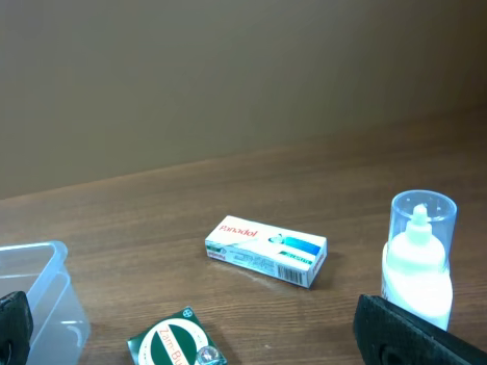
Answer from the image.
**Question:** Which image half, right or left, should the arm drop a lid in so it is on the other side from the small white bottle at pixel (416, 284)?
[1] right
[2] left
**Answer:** 2

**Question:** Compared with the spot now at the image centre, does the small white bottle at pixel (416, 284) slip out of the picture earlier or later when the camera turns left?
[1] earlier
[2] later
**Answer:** 1

